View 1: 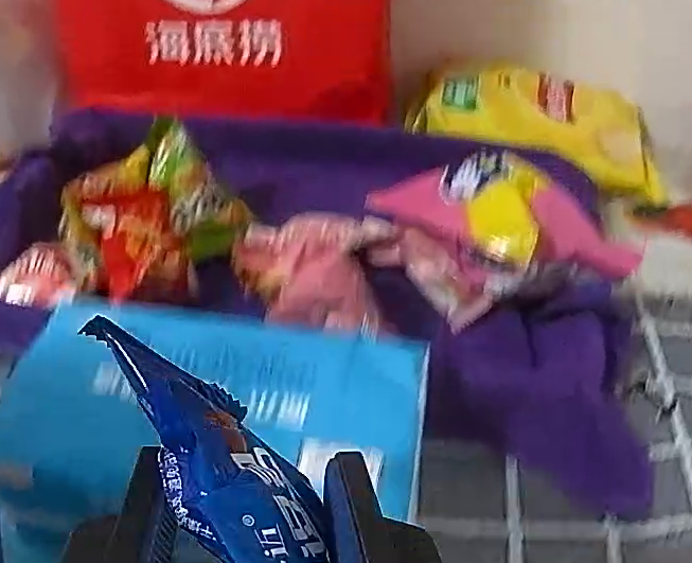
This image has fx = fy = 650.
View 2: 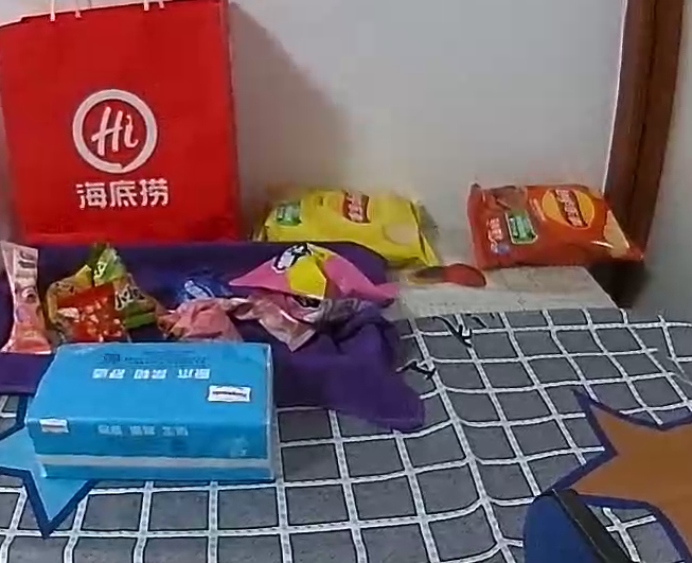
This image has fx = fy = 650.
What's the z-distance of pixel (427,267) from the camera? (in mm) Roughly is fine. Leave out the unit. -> 679
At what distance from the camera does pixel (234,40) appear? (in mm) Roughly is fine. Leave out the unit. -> 661
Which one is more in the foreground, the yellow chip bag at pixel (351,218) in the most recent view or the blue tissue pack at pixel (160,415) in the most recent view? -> blue tissue pack
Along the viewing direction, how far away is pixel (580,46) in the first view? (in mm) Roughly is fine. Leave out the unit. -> 480
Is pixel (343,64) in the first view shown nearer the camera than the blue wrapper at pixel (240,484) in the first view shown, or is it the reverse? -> blue wrapper at pixel (240,484) in the first view shown
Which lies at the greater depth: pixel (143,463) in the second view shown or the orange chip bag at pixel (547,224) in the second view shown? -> orange chip bag at pixel (547,224) in the second view shown
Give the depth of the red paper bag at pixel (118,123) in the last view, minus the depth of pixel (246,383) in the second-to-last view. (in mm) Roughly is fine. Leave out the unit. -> 365
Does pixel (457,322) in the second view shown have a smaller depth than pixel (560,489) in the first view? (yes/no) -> No
